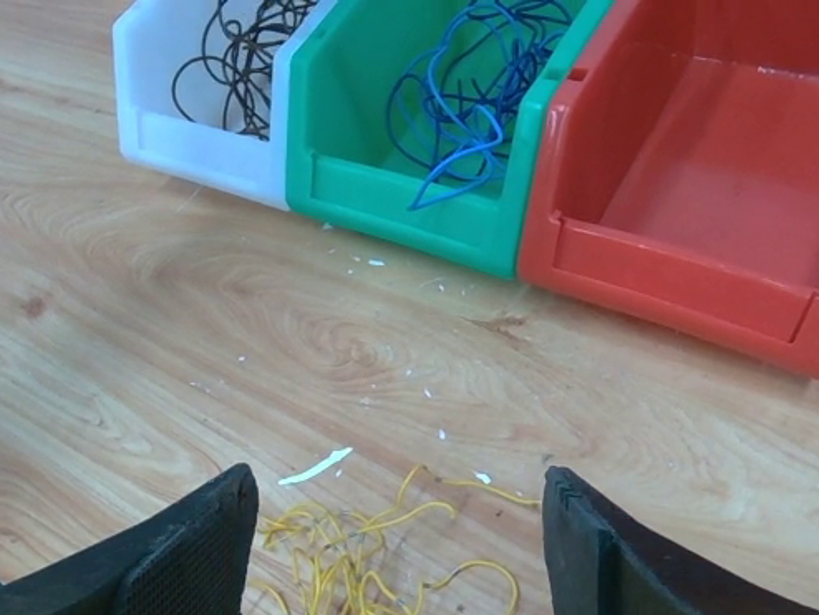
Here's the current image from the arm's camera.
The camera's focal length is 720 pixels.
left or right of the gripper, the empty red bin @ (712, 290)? Right.
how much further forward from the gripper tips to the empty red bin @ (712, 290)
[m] 0.108 m.
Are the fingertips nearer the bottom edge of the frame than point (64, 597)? No.
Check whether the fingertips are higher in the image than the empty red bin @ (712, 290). No.
